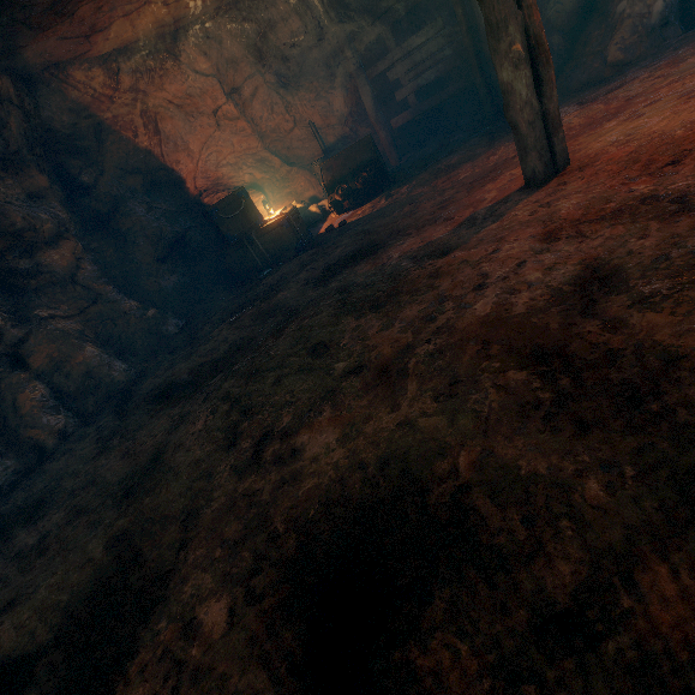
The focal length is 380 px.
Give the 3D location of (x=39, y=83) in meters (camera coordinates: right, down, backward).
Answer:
(-5.93, -5.08, -7.72)

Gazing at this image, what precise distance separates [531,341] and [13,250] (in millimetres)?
8648

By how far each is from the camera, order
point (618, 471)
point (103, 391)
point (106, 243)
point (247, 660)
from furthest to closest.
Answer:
point (106, 243) > point (103, 391) > point (247, 660) > point (618, 471)

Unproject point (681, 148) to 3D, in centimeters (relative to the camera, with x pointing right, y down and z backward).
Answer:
(314, -187, -358)

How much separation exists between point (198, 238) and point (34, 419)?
6.50 m

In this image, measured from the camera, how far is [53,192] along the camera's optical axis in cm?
831

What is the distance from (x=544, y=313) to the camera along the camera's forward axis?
2592 millimetres

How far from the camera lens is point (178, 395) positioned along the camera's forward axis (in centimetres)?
509

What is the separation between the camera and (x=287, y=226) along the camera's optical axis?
28.4 ft

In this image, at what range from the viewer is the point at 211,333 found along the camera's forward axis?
6935mm

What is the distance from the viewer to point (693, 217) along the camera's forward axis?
8.65 ft

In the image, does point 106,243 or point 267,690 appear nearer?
point 267,690

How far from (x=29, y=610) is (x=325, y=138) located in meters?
13.0

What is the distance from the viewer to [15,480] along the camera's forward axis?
553 centimetres

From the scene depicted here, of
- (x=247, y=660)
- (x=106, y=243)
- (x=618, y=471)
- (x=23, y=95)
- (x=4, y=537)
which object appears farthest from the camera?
(x=106, y=243)

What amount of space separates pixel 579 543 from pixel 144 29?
11.3m

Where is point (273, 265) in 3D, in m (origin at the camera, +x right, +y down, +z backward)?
(-1.70, -1.86, -8.93)

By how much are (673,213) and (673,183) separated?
0.60 meters

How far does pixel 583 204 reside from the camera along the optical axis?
3.66 m

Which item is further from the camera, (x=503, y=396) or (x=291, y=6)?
(x=291, y=6)

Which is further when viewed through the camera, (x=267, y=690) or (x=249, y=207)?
(x=249, y=207)

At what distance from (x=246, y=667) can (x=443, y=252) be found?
13.4 feet

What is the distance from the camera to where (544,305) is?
2679mm
